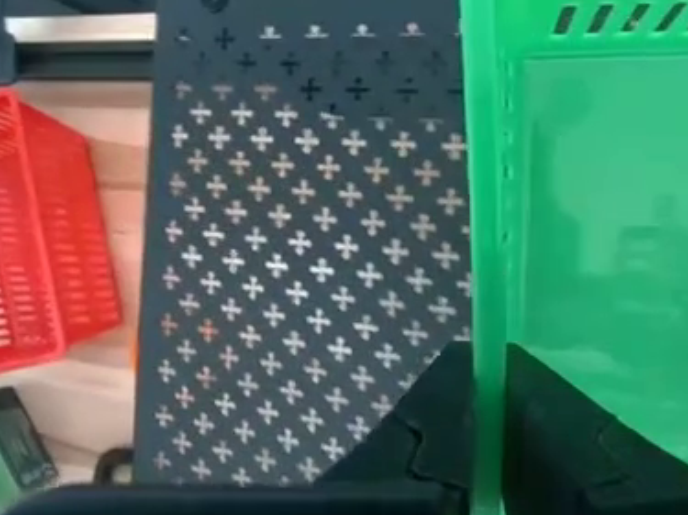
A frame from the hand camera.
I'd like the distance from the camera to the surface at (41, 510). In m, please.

0.036 meters

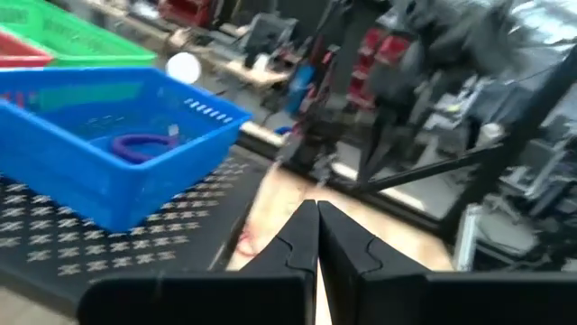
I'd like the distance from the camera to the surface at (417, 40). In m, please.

0.380 meters

